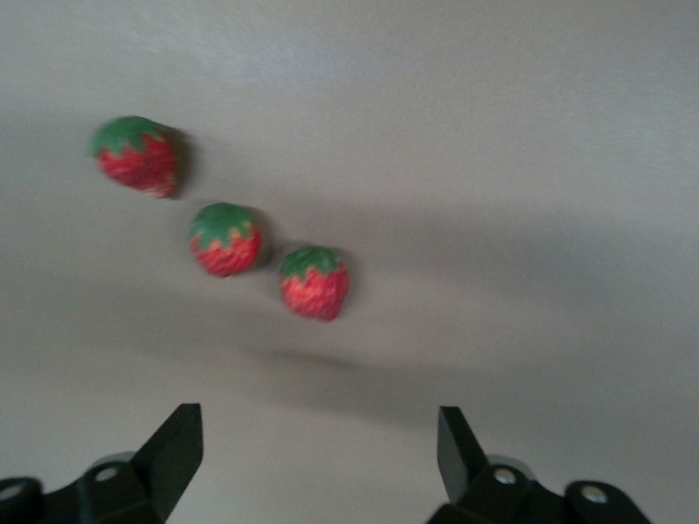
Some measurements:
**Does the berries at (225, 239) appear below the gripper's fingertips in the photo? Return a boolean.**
False.

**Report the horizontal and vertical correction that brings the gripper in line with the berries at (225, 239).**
Left: 4.3cm, then up: 6.8cm.

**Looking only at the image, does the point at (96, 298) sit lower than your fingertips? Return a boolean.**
False.

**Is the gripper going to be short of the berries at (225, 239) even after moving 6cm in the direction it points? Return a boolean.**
False

